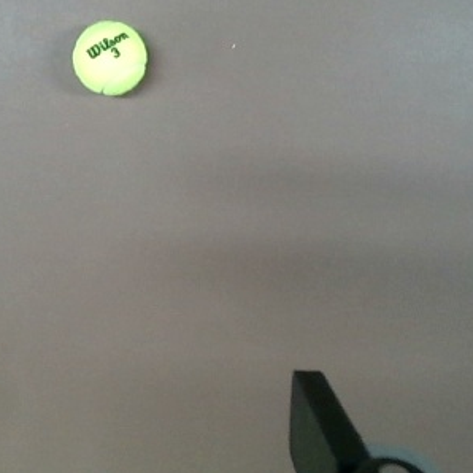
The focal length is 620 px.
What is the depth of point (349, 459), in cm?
11.5
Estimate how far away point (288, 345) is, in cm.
66.0
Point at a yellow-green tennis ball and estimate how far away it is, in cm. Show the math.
Pixel: (110, 54)
Endpoints: (73, 57), (146, 57)
Size in pixels = 146 - 73 = 73 px
Actual size ≈ 6.7 cm
Depth = focal length * actual size / size in pixels = 620 * 6.7 / 73 = 56.9 cm
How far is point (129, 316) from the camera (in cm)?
65.3
